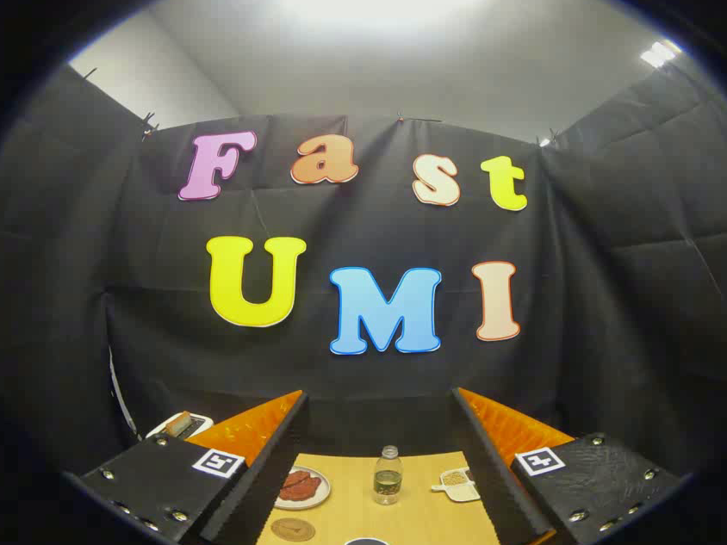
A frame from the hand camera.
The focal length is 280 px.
<question>Is the spot at x=547, y=296 less than 400 mm away from where the picture was taken?
[1] No
[2] Yes</question>
<answer>1</answer>
<question>Is the spot at x=379, y=230 less than 600 mm away from where the picture was taken?
[1] No
[2] Yes</question>
<answer>1</answer>
<question>Is the spot at x=362, y=366 less than 410 mm away from where the picture was taken?
[1] No
[2] Yes</question>
<answer>1</answer>
<question>Is the spot at x=192, y=156 less than 1300 mm away from where the picture was taken?
[1] No
[2] Yes</question>
<answer>2</answer>
<question>Is the spot at x=489, y=255 less than 1000 mm away from where the picture was taken?
[1] Yes
[2] No</question>
<answer>1</answer>
<question>Is the spot at x=587, y=318 less than 1000 mm away from where the picture was taken?
[1] No
[2] Yes</question>
<answer>2</answer>
<question>How far is the spot at x=486, y=258 from me, looking through this camera?
[1] 801 mm
[2] 559 mm</question>
<answer>1</answer>
